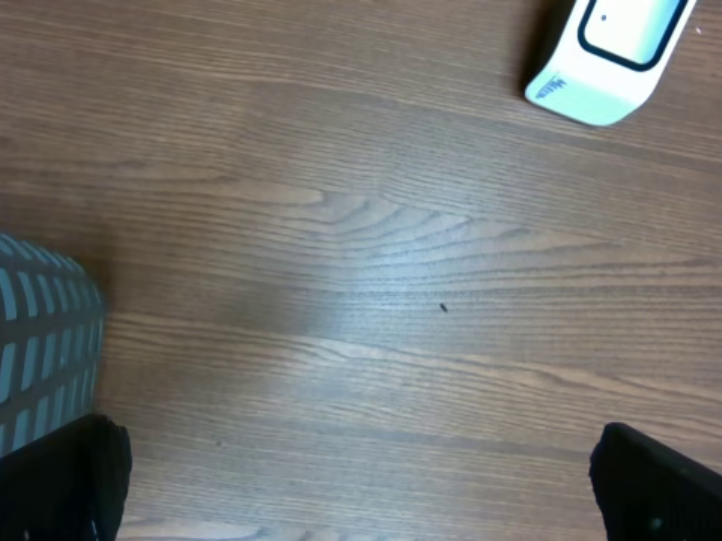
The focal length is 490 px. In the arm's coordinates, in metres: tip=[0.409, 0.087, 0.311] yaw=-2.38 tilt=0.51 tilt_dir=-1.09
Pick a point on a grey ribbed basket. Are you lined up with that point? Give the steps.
Grey ribbed basket: pixel (17, 299)
Spot straight below the gripper: (298, 324)
Error right in the picture ≈ -0.133 m
Error up in the picture ≈ 0.024 m
Picture right, in the arm's axes = (cos(yaw), sin(yaw)) = (cos(-2.38), sin(-2.38)) = (-0.724, -0.690)
Picture up, in the arm's axes = (-sin(yaw), cos(yaw)) = (0.690, -0.724)
Move = error right × picture right + error up × picture up = -0.133 × (-0.724, -0.690) + 0.024 × (0.690, -0.724) = (0.113, 0.074) m
Goal = tip + move = (0.409, 0.087) + (0.113, 0.074) = (0.522, 0.161) m
Length of the move = √(0.113² + 0.074²) = 0.135 m
Lined up (within 0.02 m)? 0.135 ≥ 0.02, so no
